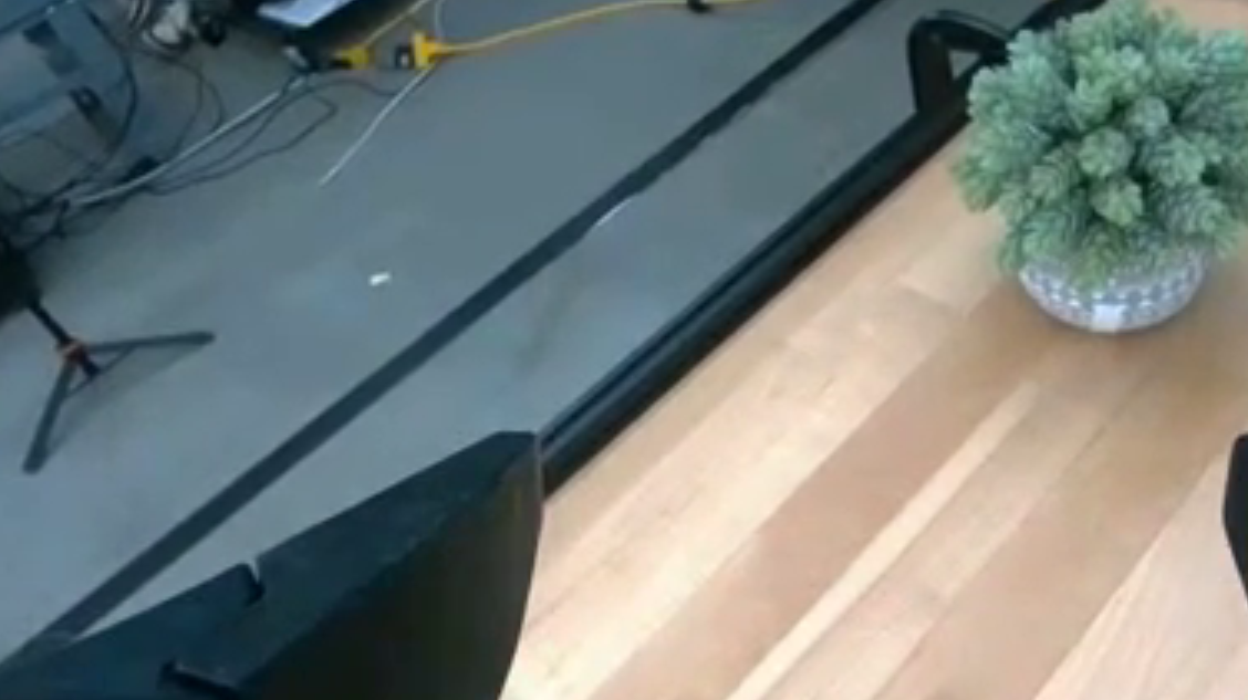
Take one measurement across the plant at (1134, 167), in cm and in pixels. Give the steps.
Physical span ≈ 12.0 cm
Edge pixels: (1071, 21), (1176, 265)
Apparent span = √((1176 - 1071)² + (265 - 21)²) = 266 px
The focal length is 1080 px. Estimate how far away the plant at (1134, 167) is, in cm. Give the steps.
Depth = focal length × physical span / apparent span = 1080 × 12.0 / 266 = 48.7 cm
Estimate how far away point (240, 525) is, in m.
1.881
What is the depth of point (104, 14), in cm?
347.9
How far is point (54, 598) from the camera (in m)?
1.860
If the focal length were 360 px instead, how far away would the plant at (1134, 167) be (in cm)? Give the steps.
Depth = focal length × physical span / apparent span = 360 × 12.0 / 266 = 16.2 cm
